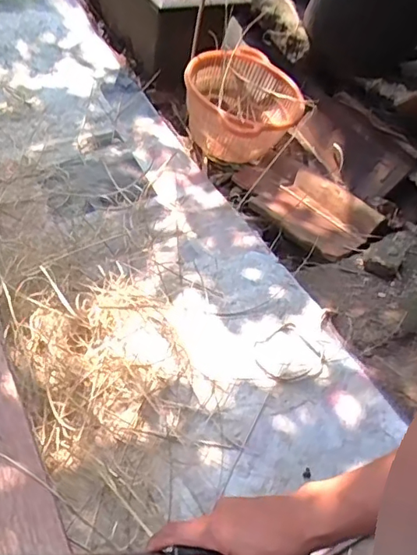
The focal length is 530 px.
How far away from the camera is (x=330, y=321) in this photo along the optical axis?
2.734 ft

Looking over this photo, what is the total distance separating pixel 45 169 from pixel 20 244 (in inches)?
7.62

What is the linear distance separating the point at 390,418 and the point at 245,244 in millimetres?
377

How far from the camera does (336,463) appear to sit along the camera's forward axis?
69.1 cm

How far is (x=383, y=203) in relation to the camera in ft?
3.439

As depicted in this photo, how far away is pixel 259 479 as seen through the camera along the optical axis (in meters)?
0.654

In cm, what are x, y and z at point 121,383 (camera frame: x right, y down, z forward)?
(-12.1, 14.7, 73.4)

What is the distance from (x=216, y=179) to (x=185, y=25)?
306 mm

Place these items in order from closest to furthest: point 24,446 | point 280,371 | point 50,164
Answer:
point 24,446 → point 280,371 → point 50,164

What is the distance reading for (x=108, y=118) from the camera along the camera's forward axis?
3.788ft

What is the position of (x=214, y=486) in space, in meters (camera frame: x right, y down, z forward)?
(0.007, 0.252, 0.639)

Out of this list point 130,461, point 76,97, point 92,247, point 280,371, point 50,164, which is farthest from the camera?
point 76,97

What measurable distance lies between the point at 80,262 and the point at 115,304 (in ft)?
0.403

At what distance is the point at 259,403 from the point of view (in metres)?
0.724

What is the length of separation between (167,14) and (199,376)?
0.748 m

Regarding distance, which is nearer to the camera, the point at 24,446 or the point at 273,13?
the point at 24,446

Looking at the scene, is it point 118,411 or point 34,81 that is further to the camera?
point 34,81

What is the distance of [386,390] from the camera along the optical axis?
30.60 inches

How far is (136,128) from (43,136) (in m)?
0.201

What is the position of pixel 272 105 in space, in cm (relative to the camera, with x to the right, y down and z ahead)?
(14.5, -39.0, 119.5)

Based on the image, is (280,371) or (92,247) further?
(92,247)

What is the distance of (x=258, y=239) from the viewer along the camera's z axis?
95.1 centimetres

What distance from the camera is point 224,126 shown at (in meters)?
1.001
